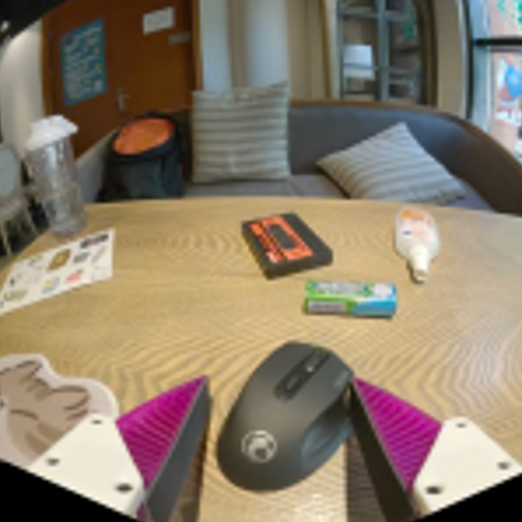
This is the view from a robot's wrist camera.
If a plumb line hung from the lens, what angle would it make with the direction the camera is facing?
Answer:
About 57°.
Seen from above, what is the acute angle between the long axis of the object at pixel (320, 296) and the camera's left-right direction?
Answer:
About 13°.
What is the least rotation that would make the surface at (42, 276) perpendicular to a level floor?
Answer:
About 90°.
